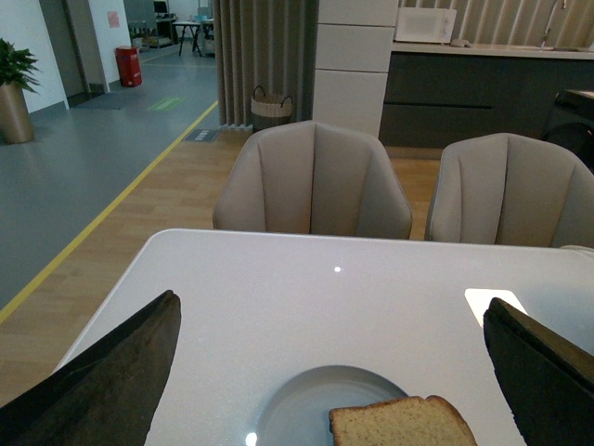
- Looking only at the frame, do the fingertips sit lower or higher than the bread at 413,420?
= higher
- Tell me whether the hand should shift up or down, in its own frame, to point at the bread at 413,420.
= down
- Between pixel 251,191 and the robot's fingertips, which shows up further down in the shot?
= the robot's fingertips
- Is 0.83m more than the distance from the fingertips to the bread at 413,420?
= yes
